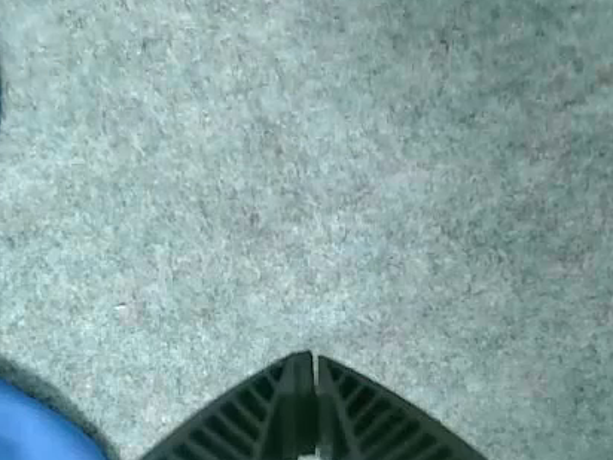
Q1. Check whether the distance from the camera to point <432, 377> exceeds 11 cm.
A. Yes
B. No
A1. A

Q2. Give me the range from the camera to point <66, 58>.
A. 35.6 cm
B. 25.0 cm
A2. B

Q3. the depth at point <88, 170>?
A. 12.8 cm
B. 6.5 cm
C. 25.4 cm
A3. C

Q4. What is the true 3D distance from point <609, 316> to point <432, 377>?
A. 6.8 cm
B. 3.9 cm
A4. A

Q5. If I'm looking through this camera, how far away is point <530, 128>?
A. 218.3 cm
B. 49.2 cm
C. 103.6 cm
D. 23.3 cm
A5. D

